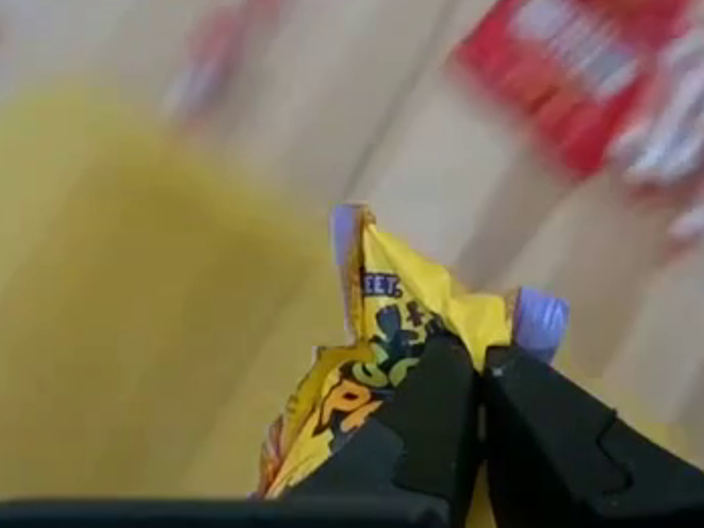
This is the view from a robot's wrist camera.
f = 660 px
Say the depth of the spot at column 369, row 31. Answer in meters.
0.27 meters
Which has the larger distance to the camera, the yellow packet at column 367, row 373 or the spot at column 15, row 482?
the spot at column 15, row 482
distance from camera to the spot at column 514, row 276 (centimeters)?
28 centimeters
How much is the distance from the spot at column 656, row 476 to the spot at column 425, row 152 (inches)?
9 inches
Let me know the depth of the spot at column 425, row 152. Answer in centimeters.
28 centimeters
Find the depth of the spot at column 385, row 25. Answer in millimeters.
274 millimeters
